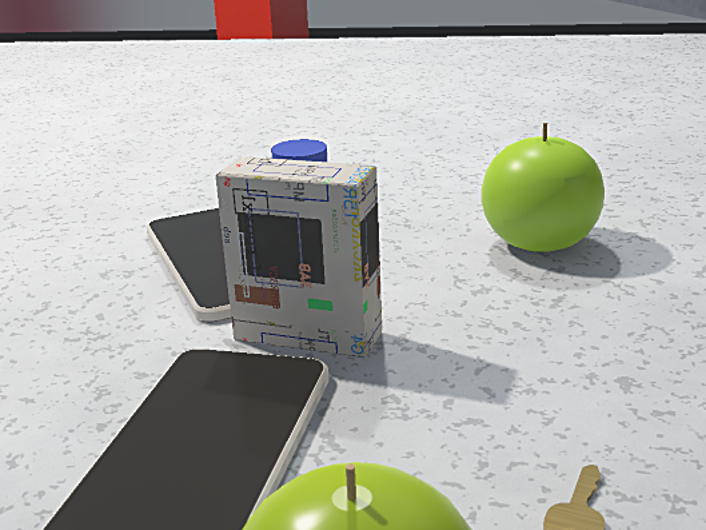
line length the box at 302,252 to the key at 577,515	17.1 centimetres
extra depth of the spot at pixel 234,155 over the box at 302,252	30.5 centimetres
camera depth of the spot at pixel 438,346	45.3 centimetres
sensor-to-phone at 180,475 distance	35.6 centimetres
